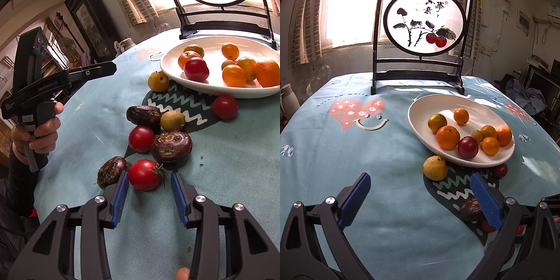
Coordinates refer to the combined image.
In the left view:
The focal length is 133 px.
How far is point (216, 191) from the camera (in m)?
0.10
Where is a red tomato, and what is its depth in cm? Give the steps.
Pixel: (144, 174)
Edges: (141, 159), (148, 190)
Size in pixels = √((148 − 141)² + (190 − 159)²) = 32 px
True size ≈ 2.9 cm
Distance from the camera = focal length × true size ÷ size in pixels = 133 × 2.9 ÷ 32 = 12.1 cm
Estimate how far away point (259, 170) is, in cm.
8.9
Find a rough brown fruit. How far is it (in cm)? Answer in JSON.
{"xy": [112, 170], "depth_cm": 12.3}
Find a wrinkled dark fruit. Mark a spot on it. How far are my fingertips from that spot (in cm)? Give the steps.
Where the fingertips would meet: at (151, 177), depth ≈ 12.9 cm
Wrinkled dark fruit: at (143, 115), depth ≈ 14.9 cm
Forward = object depth − fingertip depth = 14.9 − 12.9 = 2.0 cm
Right of the fingertips ≈ -0.9 cm
Down from the fingertips ≈ -6.5 cm
Total distance = √(forward² + right² + down²) = √(2.0² + (-0.9)² + (-6.5)²) = 6.9 cm
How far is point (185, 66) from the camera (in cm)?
17.2
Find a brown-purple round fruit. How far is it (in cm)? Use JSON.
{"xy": [171, 146], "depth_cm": 12.2}
